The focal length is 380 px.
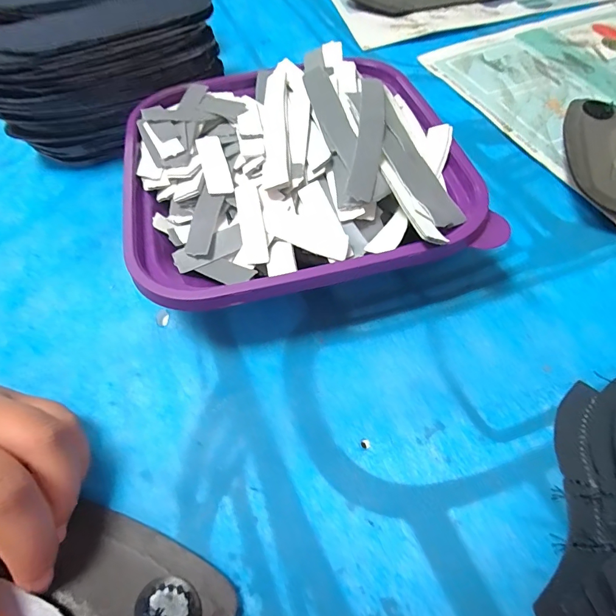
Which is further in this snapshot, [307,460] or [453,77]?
[453,77]

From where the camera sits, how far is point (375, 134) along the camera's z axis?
0.203 m

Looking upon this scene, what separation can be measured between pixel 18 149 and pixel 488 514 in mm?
394

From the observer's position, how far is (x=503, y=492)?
0.156m

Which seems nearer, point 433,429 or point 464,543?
point 464,543

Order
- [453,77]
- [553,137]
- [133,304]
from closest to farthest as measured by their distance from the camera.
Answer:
[133,304]
[553,137]
[453,77]

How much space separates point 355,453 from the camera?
16.8cm

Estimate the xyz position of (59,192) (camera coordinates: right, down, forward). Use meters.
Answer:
(-0.178, -0.082, 0.272)

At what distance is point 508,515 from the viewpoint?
5.98 inches

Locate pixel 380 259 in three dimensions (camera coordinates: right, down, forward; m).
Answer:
(0.033, -0.022, 0.171)

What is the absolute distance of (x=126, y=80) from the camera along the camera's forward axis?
0.251 metres

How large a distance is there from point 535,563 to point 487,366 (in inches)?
3.10

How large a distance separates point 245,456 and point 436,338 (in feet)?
0.351

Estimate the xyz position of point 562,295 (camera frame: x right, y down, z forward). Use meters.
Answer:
(0.137, -0.007, 0.205)

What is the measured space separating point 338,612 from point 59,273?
0.747 ft

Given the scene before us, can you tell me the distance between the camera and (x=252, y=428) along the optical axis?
17.3cm

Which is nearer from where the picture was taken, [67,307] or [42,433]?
[42,433]

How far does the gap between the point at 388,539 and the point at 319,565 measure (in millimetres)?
28

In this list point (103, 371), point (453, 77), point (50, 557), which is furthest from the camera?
point (453, 77)

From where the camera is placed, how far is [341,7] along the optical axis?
412mm

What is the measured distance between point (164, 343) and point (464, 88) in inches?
12.03

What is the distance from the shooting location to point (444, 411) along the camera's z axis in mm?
175

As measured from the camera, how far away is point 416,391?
0.584 ft
